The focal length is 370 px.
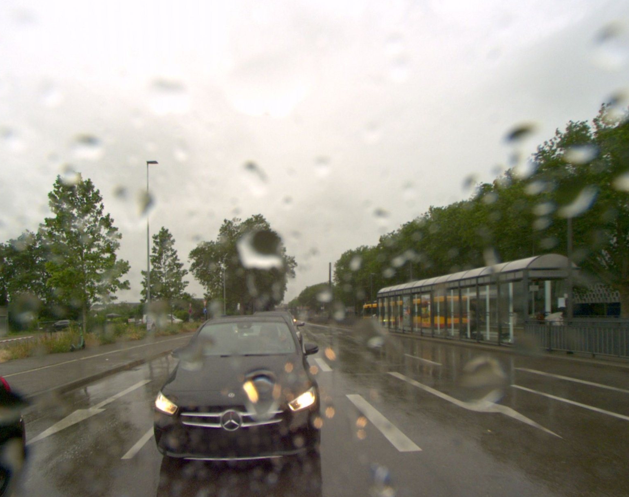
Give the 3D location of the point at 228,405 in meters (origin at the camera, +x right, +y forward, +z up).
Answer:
(-0.81, 3.19, -1.44)

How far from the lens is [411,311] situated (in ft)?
73.1

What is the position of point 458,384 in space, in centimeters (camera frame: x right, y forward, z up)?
(309, 809, -297)

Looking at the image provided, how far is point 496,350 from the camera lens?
13673 millimetres

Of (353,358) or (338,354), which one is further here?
(338,354)

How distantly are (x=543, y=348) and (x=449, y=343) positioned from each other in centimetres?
475

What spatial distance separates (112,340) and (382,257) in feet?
194

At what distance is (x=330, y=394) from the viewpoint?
7.28 metres

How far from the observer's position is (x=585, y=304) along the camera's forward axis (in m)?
73.6

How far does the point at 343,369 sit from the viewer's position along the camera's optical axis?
33.9ft

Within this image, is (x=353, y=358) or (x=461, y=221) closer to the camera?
(x=353, y=358)

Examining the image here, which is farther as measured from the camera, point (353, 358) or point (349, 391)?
point (353, 358)

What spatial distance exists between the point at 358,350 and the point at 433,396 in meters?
8.38

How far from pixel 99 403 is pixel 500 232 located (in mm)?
40059

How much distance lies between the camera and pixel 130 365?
36.6ft

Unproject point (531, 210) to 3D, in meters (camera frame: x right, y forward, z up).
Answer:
(19.06, 37.03, 2.97)

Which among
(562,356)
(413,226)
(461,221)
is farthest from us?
(413,226)

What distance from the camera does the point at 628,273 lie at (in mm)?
38146

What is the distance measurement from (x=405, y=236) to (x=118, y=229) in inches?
2442

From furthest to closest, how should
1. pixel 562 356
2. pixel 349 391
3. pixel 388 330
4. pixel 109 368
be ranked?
pixel 388 330 > pixel 562 356 > pixel 109 368 > pixel 349 391

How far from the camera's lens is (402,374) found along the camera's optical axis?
30.7 ft

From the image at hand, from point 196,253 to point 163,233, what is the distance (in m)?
30.3

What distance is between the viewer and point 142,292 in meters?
28.6
